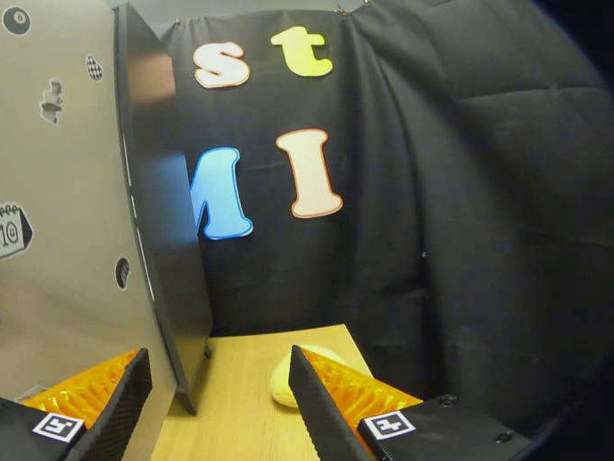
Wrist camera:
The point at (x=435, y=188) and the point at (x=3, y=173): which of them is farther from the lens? the point at (x=435, y=188)
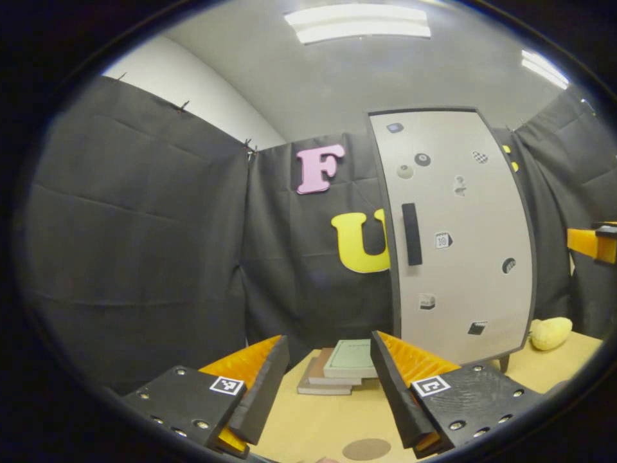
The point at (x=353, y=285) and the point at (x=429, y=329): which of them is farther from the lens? the point at (x=353, y=285)
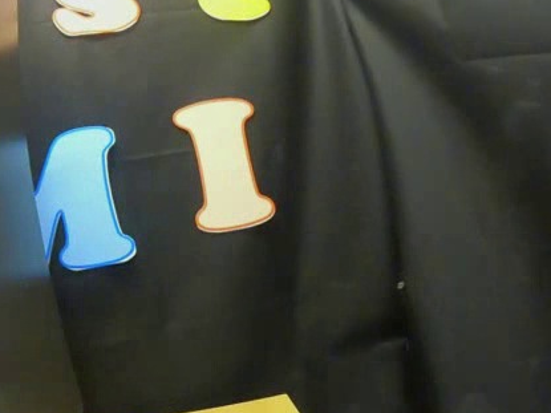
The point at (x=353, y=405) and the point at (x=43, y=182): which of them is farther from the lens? the point at (x=353, y=405)
